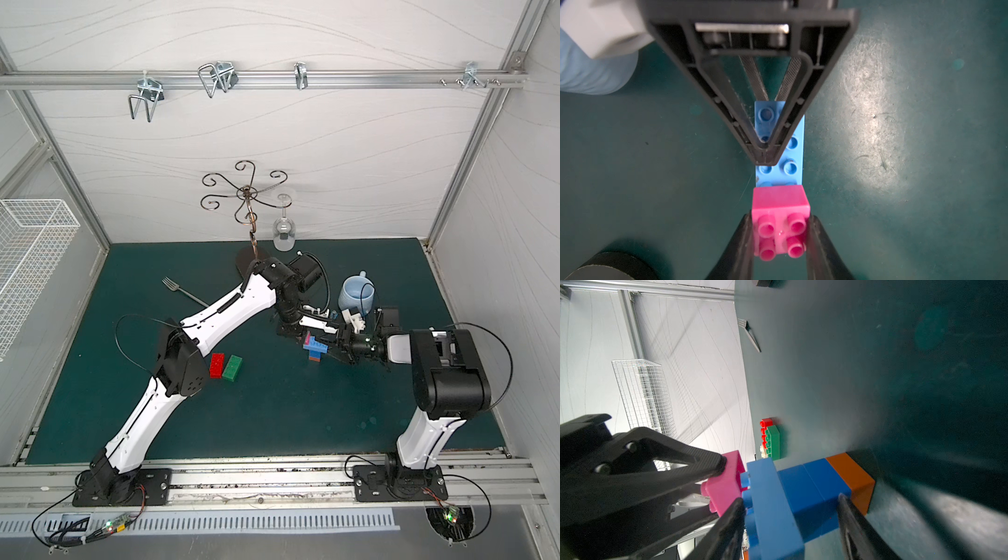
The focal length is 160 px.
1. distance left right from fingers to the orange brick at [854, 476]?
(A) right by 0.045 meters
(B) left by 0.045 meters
A
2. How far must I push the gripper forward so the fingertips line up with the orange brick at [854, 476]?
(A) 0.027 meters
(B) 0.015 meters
B
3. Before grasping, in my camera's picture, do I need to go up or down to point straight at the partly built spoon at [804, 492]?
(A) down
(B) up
B
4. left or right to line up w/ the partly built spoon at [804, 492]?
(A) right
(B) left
A
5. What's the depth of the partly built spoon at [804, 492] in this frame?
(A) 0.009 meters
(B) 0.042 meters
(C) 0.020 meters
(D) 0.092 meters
D
